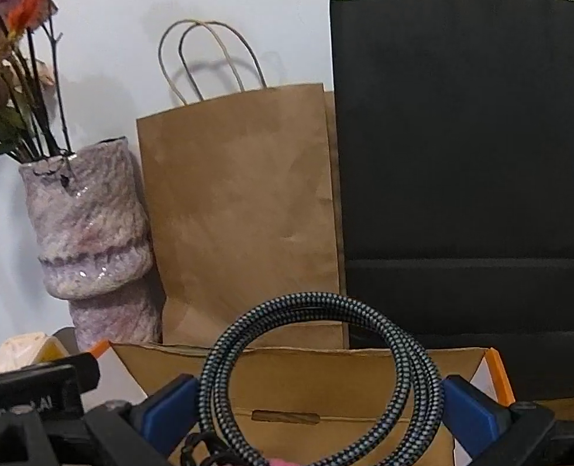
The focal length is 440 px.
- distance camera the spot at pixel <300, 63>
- It's 40.4cm away.
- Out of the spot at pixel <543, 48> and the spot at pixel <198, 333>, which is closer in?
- The spot at pixel <543, 48> is nearer the lens.
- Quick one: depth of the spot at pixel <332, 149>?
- Somewhere near 39.6cm.
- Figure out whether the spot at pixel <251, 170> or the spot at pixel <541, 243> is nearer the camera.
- The spot at pixel <541, 243>.
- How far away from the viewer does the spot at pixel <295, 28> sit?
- I'd say 39.4cm.
